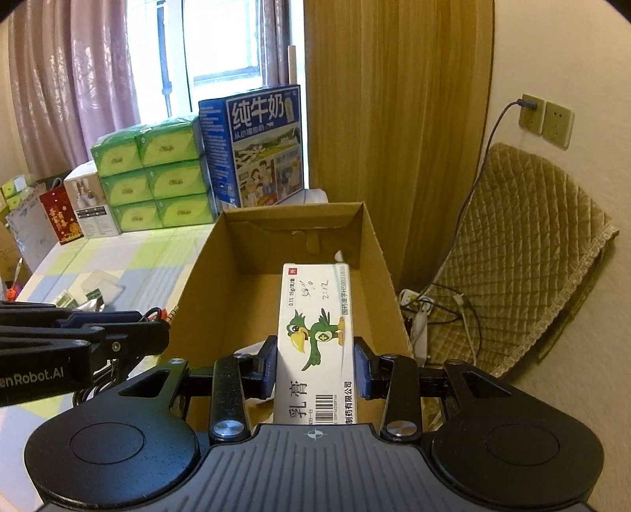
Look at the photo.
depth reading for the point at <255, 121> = 53.4 centimetres
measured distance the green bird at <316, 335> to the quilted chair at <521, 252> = 60.7 centimetres
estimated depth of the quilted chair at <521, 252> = 53.3 centimetres
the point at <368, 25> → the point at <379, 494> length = 75.7 centimetres
